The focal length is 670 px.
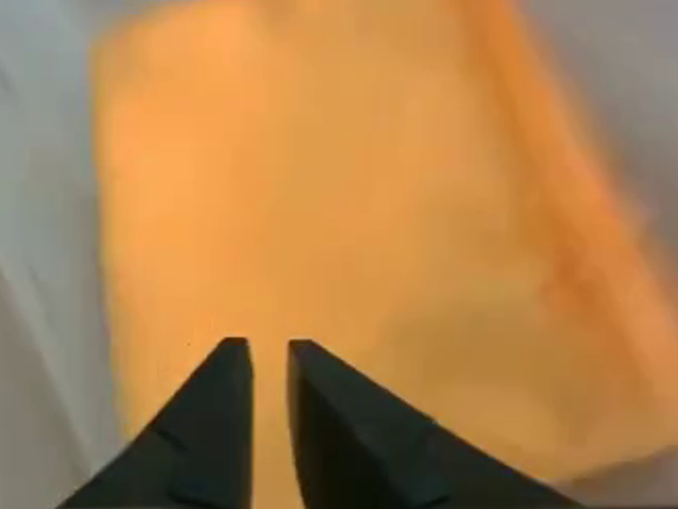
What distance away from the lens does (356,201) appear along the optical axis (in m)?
0.227

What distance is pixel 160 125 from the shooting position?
0.268 meters

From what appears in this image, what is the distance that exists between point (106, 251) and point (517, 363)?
0.154 meters

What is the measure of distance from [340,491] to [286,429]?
126 millimetres

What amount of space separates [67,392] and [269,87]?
0.452 ft

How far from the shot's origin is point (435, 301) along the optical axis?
207mm

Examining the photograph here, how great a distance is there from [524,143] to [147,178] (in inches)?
5.43

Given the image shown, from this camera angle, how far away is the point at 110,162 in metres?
0.269

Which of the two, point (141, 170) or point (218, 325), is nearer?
point (218, 325)

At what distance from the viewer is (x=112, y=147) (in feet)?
0.892

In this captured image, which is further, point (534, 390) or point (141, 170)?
point (141, 170)

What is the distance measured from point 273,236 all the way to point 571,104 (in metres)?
0.101

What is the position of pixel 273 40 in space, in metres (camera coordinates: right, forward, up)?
(-0.026, 0.264, 0.084)

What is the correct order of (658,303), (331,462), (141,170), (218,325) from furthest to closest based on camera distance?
1. (141,170)
2. (218,325)
3. (658,303)
4. (331,462)

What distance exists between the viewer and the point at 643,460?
17.7 cm

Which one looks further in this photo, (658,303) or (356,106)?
(356,106)

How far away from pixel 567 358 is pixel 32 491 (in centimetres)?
18.1

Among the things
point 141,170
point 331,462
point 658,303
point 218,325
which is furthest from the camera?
point 141,170

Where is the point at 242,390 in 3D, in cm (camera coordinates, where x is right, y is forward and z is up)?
(-1.2, 8.4, -1.7)

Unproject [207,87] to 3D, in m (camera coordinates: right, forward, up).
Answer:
(-0.053, 0.267, 0.067)

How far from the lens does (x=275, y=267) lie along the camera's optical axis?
22.7 cm

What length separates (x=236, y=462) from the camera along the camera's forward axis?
0.214 ft

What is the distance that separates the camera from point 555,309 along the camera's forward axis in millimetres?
196
